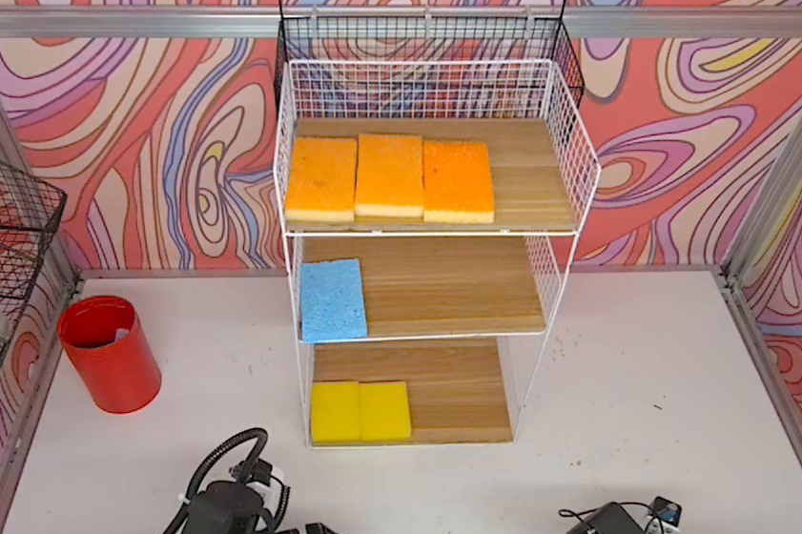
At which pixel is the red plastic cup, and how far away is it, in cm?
(121, 374), 103.2 cm
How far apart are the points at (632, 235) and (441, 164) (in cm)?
64.2
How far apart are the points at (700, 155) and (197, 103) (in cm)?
79.1
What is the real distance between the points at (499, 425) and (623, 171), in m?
0.472
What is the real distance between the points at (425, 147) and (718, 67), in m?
0.542
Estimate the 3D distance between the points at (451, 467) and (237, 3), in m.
0.698
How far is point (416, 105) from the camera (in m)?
1.055
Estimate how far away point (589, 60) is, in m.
1.006
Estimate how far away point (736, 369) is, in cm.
112.3
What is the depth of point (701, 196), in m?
1.188
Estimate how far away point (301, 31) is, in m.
0.914
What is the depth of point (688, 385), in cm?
110.3
